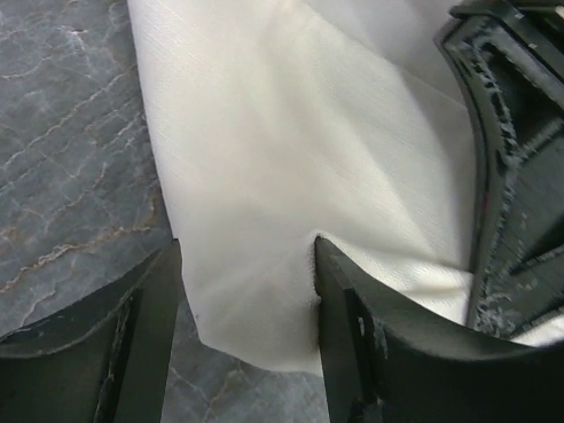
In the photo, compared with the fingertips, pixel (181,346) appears lower.
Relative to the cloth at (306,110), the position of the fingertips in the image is lower.
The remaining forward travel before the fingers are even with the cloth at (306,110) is 6.4 cm.
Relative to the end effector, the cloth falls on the right.
